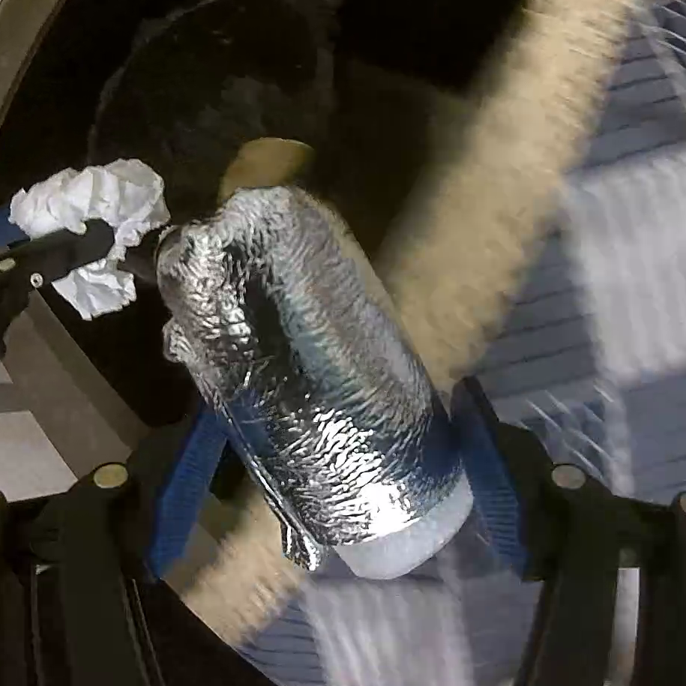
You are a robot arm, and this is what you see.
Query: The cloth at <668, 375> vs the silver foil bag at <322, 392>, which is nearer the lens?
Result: silver foil bag
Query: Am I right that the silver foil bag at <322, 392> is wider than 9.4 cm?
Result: no
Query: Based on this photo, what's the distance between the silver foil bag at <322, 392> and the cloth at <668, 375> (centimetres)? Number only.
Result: 13.3
